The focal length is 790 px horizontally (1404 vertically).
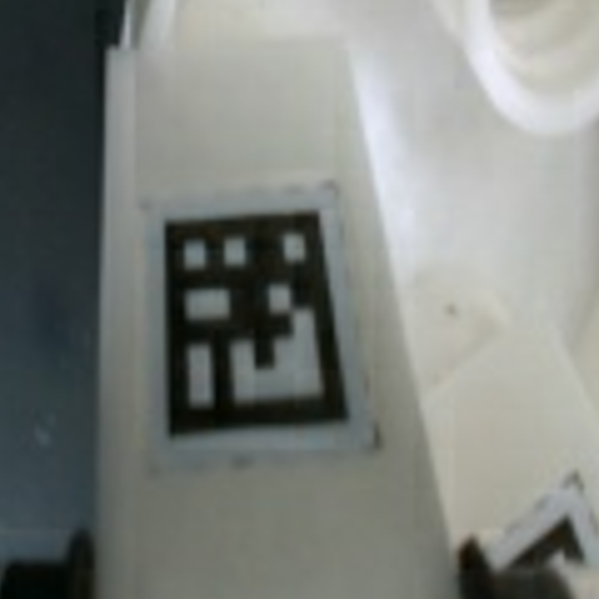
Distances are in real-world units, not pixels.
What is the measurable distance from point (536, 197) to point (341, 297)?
86mm

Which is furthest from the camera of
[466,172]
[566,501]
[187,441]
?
[466,172]

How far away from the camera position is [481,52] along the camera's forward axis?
0.428 ft

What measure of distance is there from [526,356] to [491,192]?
3.1 centimetres

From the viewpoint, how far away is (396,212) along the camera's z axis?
0.16 m

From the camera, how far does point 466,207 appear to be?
0.16m

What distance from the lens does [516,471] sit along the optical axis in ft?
0.40

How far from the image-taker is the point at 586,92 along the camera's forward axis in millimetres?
135

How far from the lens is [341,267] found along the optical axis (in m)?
0.09

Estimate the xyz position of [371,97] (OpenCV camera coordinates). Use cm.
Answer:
(1.4, -2.2, 15.0)

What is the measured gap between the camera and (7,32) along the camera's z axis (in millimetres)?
140

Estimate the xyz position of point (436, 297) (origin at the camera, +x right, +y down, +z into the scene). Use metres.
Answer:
(0.026, 0.000, 0.157)

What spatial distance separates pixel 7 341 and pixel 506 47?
0.10 meters

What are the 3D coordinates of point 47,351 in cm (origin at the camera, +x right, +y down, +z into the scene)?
(-5.2, 0.6, 15.8)

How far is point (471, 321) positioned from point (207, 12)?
0.195 ft

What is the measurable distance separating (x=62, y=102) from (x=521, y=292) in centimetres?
9.4

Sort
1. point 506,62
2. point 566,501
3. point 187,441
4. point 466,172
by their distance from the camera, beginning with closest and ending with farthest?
1. point 187,441
2. point 566,501
3. point 506,62
4. point 466,172

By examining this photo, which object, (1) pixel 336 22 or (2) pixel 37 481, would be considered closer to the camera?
(1) pixel 336 22

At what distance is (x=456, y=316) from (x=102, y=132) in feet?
0.23

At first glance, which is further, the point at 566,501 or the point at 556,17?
the point at 556,17

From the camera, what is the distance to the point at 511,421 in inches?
5.12

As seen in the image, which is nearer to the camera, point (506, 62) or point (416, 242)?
point (506, 62)

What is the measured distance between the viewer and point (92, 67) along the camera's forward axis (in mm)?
144
